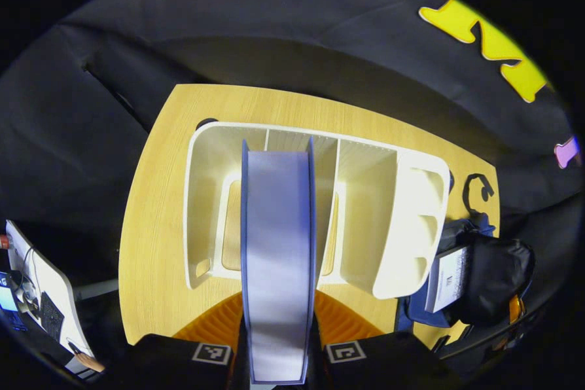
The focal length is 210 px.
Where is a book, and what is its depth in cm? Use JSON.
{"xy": [278, 260], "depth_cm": 10.7}
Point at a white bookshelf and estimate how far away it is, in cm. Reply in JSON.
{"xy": [373, 228], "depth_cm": 28.4}
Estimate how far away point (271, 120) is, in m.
0.41
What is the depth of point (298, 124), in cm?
41.8
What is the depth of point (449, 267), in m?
0.35
